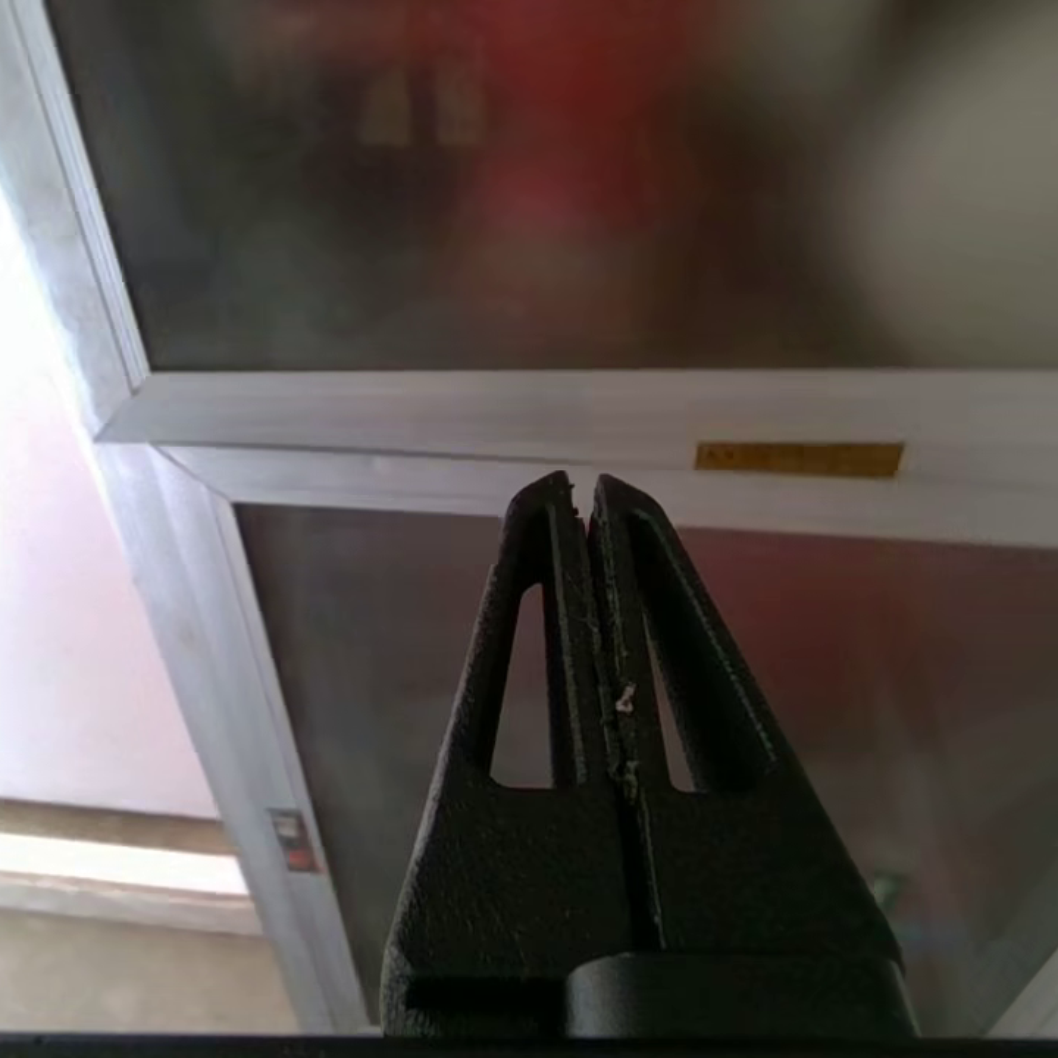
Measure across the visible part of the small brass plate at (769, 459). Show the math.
Real size ≈ 8.8 cm
Edge pixels: (695, 459), (901, 461)
Size in the image = √((901 - 695)² + (461 - 459)²) = 206 px
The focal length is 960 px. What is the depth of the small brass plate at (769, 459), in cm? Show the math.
Distance from the camera = focal length · real size / size in the image = 960 · 8.8 / 206 = 41.0 cm
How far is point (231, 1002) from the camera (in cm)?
115.4
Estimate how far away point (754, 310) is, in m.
0.385
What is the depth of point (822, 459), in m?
0.422
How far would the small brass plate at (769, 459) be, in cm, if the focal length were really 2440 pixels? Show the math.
Distance from the camera = focal length · real size / size in the image = 2440 · 8.8 / 206 = 104.2 cm
